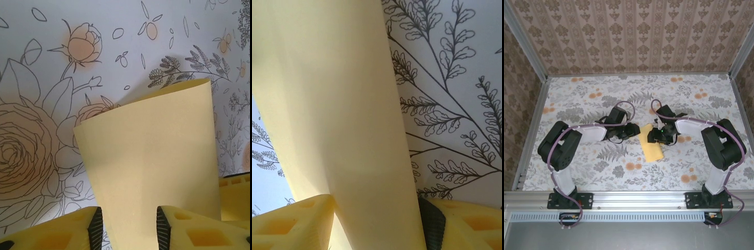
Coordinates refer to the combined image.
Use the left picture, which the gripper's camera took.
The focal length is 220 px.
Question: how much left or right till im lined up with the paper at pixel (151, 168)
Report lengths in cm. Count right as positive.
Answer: 1.4

